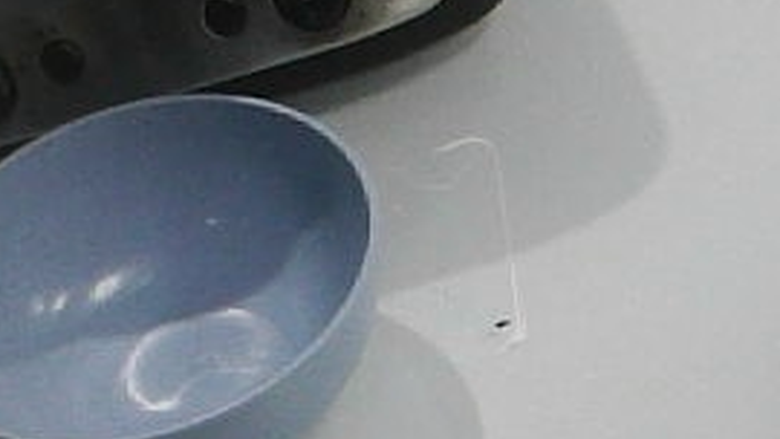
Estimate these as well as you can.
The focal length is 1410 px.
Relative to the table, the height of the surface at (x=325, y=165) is two inches.
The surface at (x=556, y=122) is zero inches above the table.
